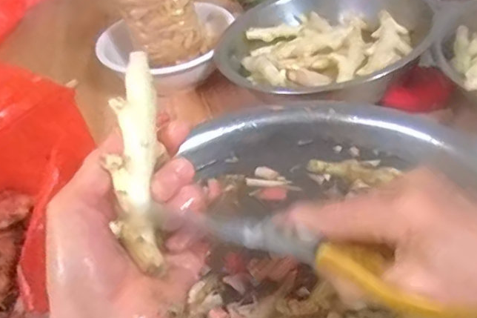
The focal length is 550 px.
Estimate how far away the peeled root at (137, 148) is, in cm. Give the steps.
Edge pixels: (140, 51), (140, 269)
Physical span ≈ 12.9 cm
Apparent span = 269 - 51 = 218 px
Depth = focal length · physical span / apparent span = 550 · 12.9 / 218 = 32.5 cm
